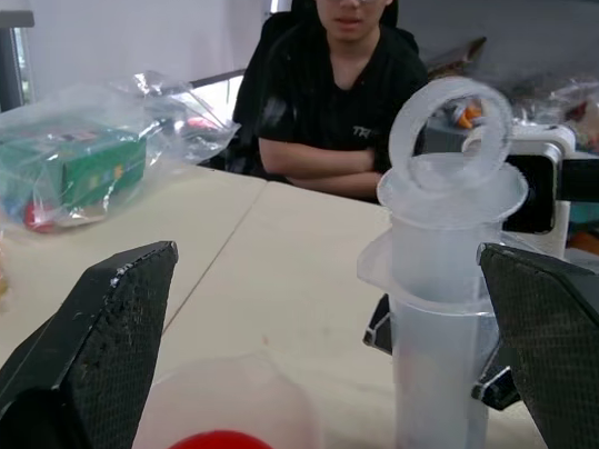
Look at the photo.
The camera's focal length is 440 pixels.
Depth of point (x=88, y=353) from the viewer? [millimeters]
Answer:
60 mm
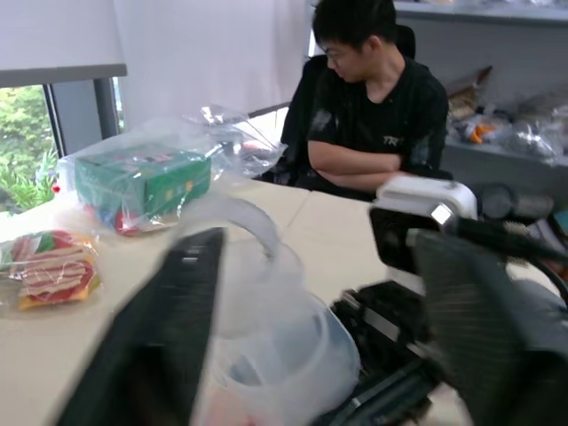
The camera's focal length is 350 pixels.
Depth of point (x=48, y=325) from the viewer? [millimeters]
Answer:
346 mm
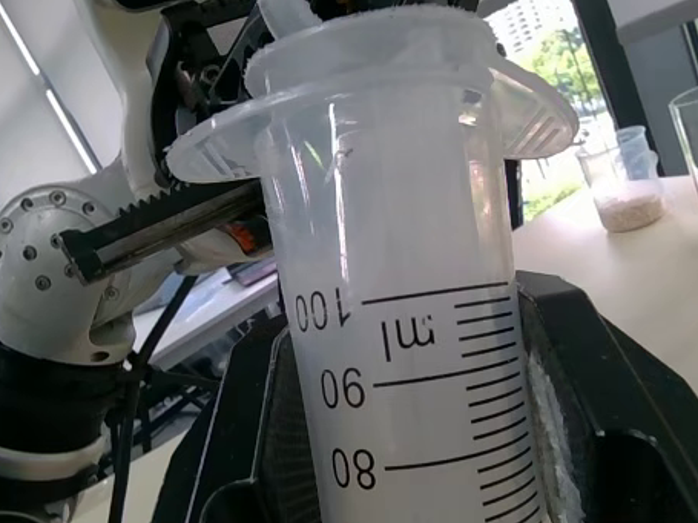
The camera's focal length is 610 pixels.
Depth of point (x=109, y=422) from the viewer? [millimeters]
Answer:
264 mm
